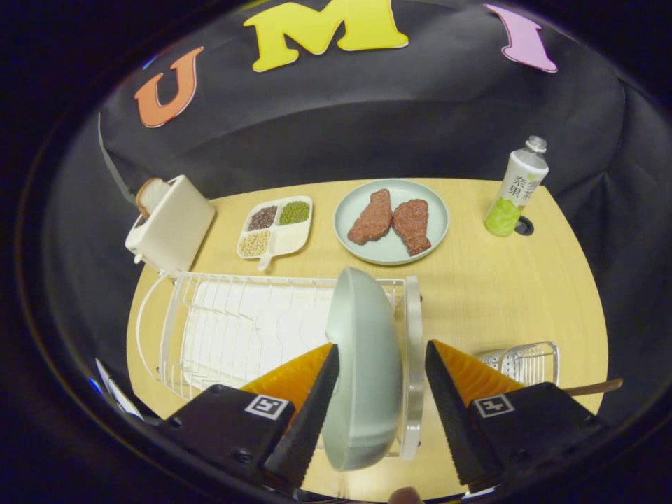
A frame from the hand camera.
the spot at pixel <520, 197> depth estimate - 249 mm
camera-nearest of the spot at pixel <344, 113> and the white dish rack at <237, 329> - the white dish rack at <237, 329>
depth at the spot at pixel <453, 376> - 84 mm
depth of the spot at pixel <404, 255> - 367 mm
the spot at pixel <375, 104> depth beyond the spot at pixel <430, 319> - 125 mm
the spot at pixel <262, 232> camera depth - 480 mm
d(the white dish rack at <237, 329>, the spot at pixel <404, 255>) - 329 mm
